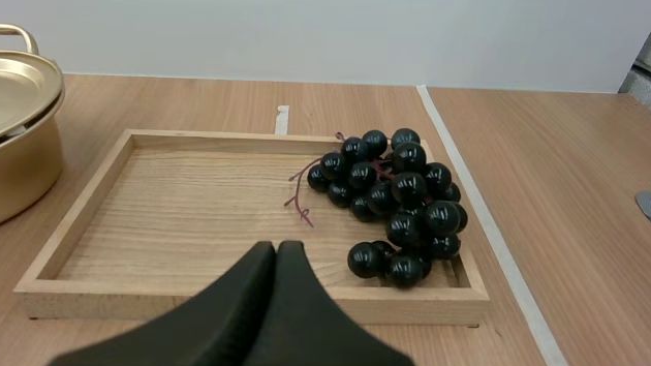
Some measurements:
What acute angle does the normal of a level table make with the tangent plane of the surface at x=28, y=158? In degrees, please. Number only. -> 15
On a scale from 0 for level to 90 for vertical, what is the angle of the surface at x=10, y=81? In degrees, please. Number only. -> 3
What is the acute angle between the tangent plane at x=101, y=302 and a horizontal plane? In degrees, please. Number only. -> 86
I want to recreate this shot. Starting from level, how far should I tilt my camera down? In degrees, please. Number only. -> 40
